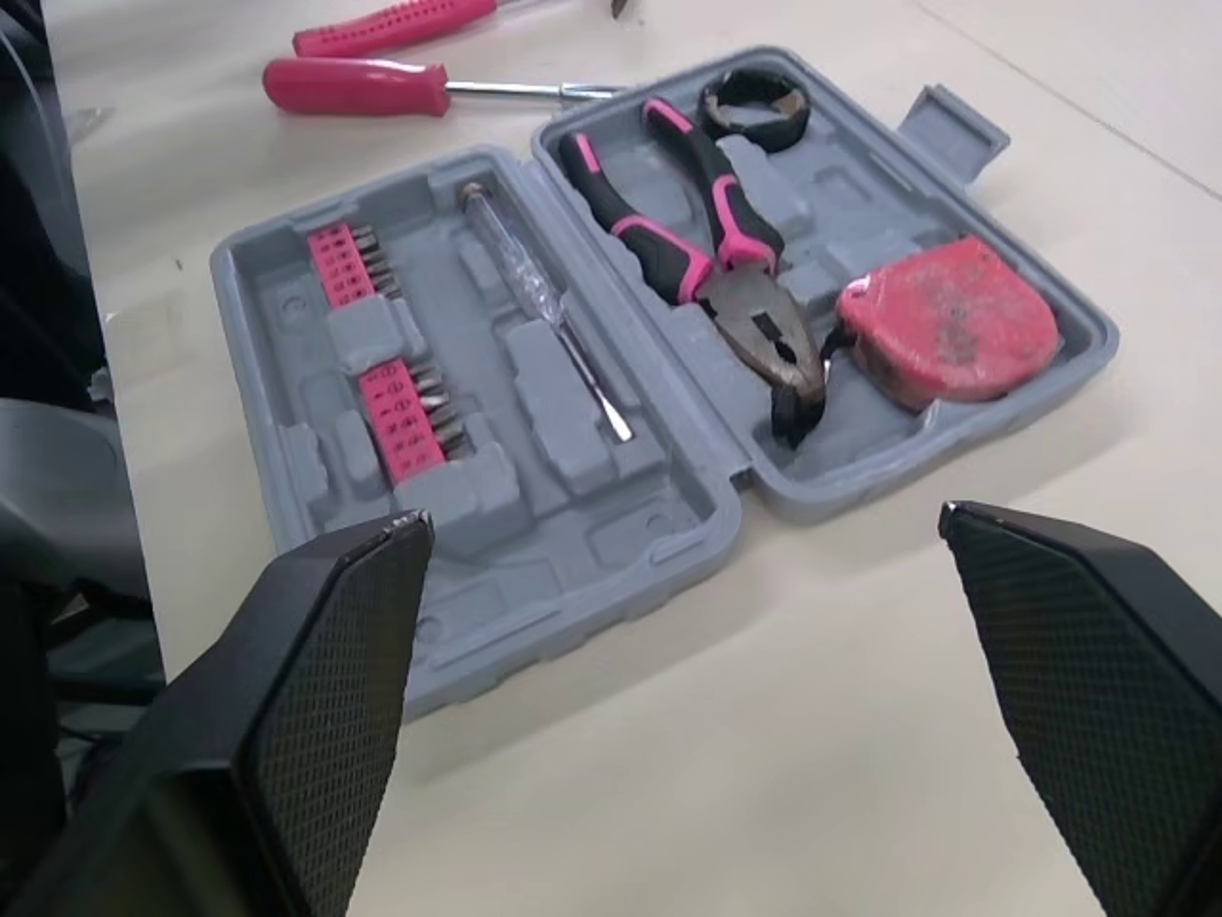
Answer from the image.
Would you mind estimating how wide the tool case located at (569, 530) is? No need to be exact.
26 centimeters.

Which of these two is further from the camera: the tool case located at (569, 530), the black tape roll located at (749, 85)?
The black tape roll.

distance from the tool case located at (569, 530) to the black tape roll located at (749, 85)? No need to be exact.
22 centimeters.

